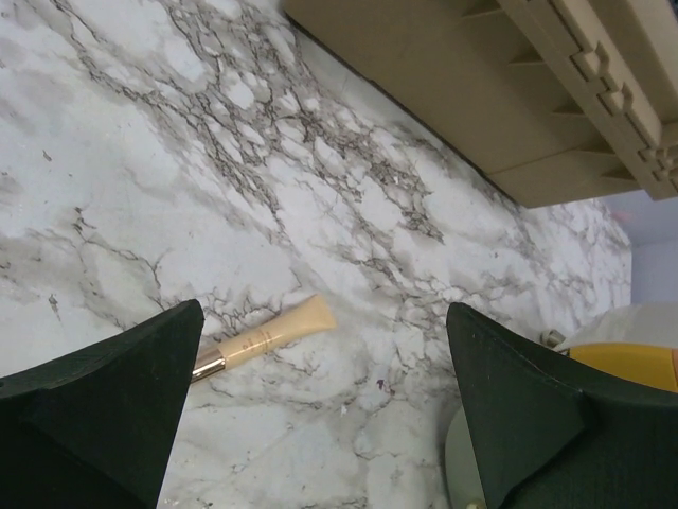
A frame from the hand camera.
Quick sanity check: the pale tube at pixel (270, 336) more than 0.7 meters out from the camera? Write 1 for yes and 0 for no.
0
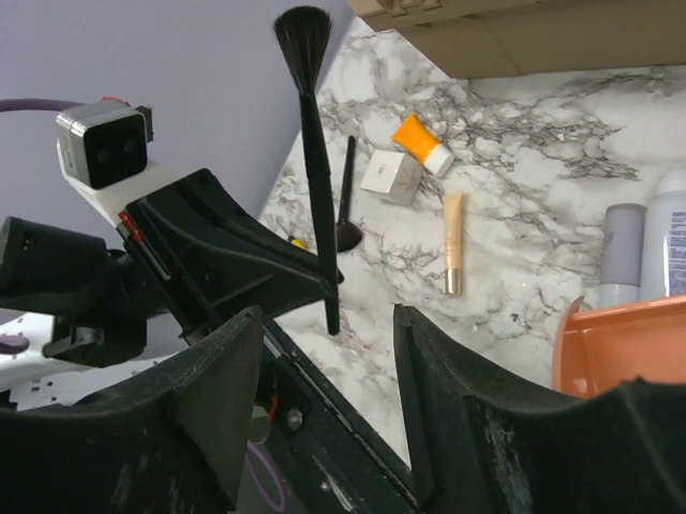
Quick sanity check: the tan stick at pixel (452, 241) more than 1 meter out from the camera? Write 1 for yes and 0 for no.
0
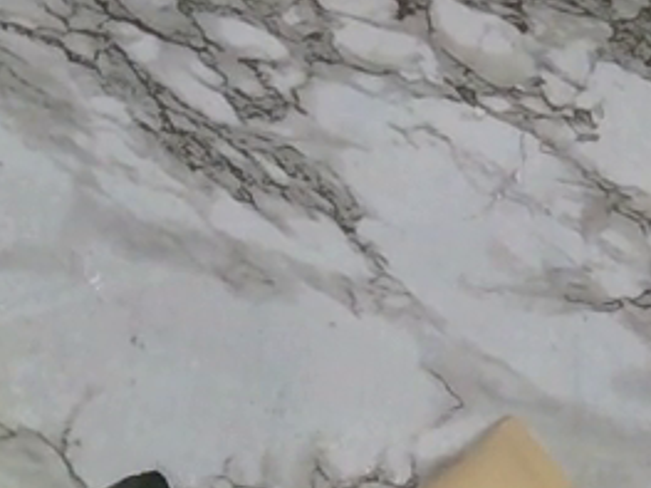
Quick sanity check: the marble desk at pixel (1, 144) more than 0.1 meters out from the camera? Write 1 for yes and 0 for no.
1
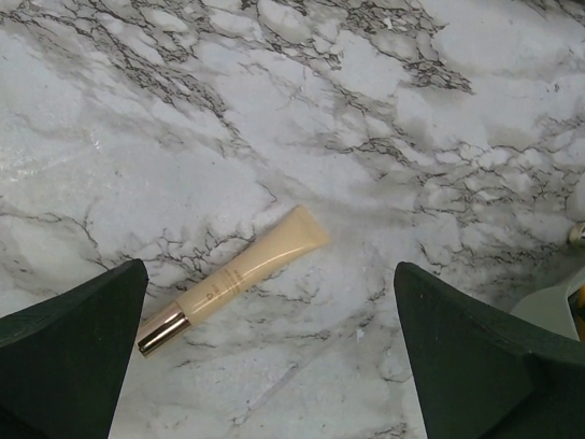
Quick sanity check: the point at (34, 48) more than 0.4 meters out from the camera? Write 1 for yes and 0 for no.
0
